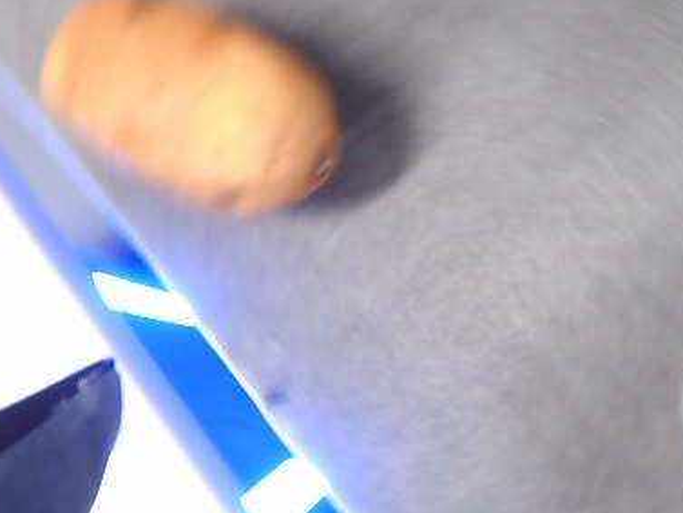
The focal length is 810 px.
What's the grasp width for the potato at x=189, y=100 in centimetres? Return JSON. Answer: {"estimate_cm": 5}
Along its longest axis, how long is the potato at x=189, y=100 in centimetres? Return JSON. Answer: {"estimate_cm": 9}
